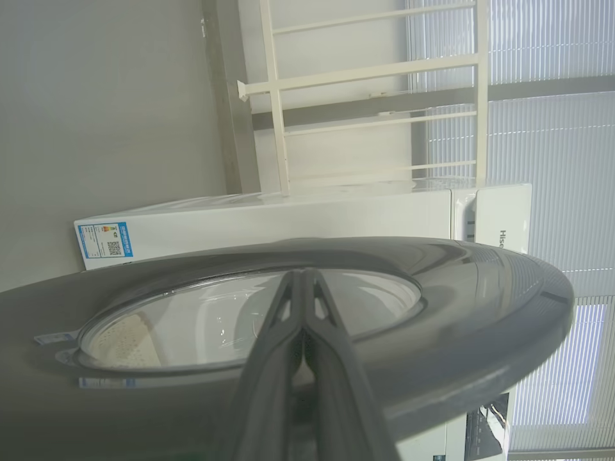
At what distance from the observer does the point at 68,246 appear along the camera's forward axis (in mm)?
570

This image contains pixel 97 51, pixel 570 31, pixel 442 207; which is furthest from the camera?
pixel 570 31

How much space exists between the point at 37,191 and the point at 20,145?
0.08 meters

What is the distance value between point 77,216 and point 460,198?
0.67 meters

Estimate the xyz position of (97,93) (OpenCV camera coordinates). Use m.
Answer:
(-0.439, -0.287, 0.635)

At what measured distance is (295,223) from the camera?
0.49m

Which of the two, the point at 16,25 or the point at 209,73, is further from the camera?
the point at 209,73

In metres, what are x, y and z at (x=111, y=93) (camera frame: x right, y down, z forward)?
(-0.429, -0.301, 0.666)

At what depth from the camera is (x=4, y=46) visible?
45.7 cm

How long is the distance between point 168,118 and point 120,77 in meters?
0.15

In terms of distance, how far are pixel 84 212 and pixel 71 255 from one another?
0.270 ft

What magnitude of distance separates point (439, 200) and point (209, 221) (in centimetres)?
35.7

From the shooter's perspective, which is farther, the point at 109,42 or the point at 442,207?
the point at 109,42

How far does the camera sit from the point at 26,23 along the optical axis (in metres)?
0.49

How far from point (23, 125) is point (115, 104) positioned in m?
0.21

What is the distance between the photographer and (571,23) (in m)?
0.88

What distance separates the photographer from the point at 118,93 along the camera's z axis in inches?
26.74

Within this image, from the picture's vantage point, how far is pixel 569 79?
3.002 feet

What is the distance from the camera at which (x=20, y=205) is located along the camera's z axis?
48.5cm

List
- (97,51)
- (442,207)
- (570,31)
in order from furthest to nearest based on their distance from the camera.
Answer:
(570,31), (97,51), (442,207)

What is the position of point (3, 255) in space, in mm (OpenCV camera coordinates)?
(-459, 37, 455)

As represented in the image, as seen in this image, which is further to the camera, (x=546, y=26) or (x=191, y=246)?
(x=546, y=26)

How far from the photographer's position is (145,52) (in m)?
0.75
